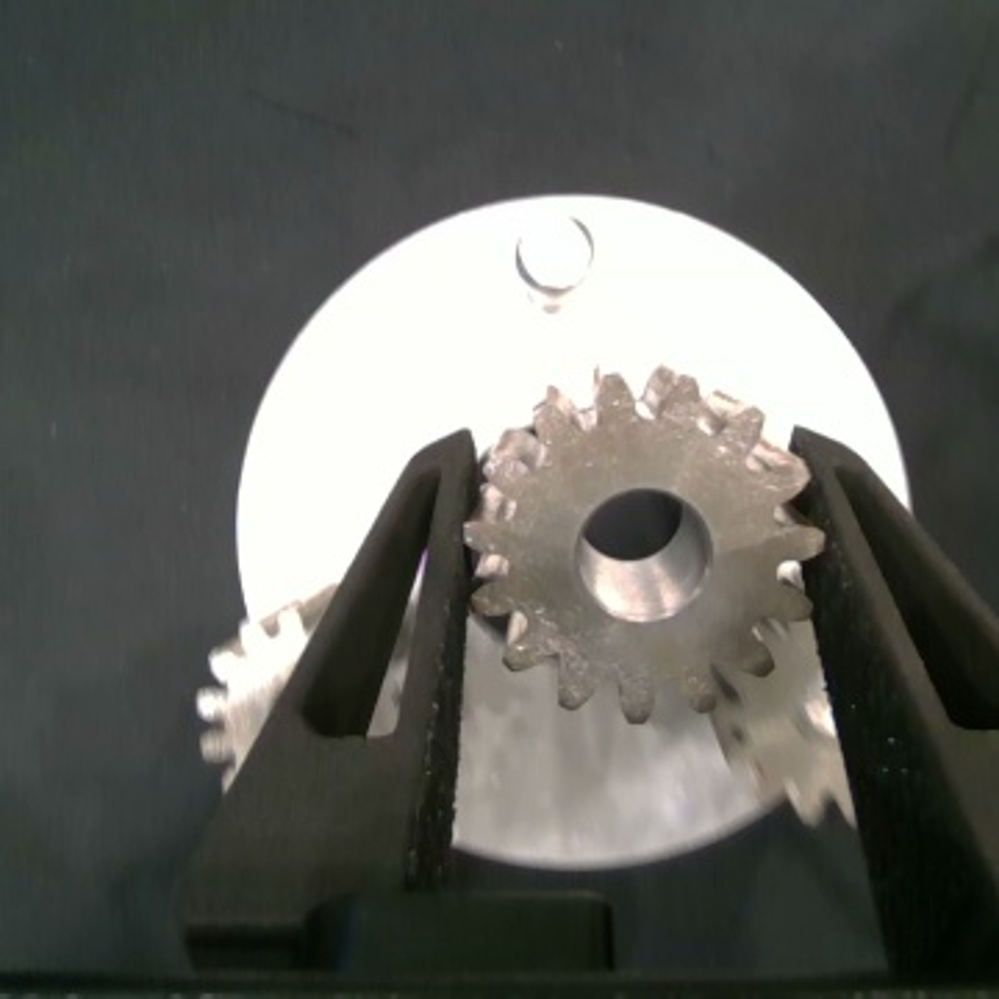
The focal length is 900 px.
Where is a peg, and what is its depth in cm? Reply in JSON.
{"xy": [553, 262], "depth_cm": 15.4}
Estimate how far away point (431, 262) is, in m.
0.183
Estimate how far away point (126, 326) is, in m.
0.192
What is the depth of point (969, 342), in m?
0.185
